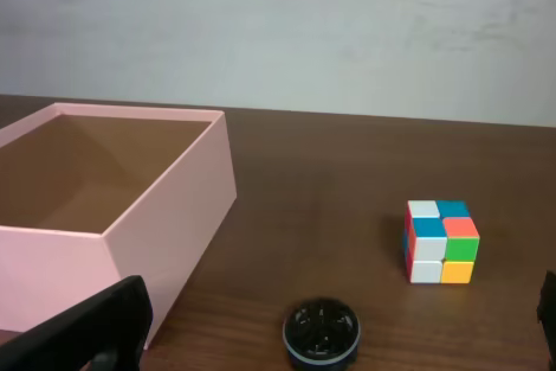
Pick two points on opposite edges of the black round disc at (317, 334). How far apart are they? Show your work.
Physical size ≈ 5.2 cm
Opposite edges: (282, 334), (360, 334)
Size in the image = 360 - 282 = 78 px
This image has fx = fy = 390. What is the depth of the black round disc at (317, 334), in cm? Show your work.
Distance from the camera = focal length * physical size / size in the image = 390 * 5.2 / 78 = 26.0 cm
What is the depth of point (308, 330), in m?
0.259
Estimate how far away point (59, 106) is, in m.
0.395
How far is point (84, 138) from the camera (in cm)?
41.0
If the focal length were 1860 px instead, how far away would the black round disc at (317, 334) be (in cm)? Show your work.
Distance from the camera = focal length * physical size / size in the image = 1860 * 5.2 / 78 = 124.0 cm
